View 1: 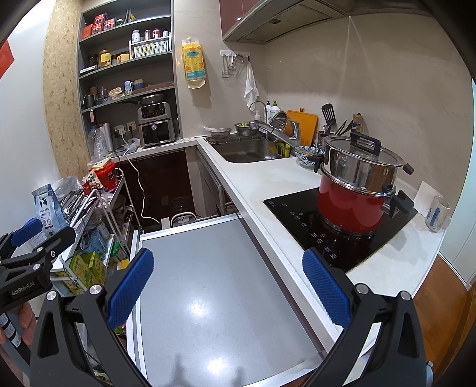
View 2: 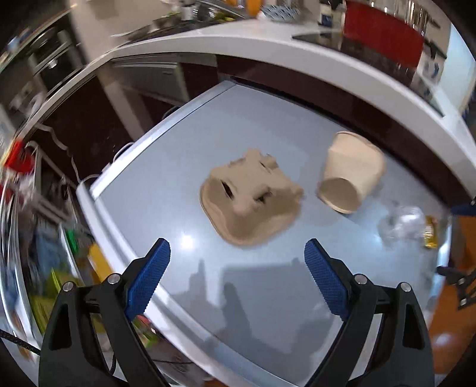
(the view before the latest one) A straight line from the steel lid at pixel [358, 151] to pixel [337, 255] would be 0.221 m long.
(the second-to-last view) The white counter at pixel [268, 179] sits 0.628 m from the camera.
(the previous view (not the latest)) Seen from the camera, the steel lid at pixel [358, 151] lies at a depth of 0.303 m.
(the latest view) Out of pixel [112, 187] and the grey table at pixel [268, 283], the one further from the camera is pixel [112, 187].
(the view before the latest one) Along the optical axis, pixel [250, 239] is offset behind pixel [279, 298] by 0.179 m.
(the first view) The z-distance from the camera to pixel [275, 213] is 0.450 m.
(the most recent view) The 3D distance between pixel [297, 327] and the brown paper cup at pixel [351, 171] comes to 0.167 m.
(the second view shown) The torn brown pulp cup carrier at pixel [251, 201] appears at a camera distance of 0.162 m.
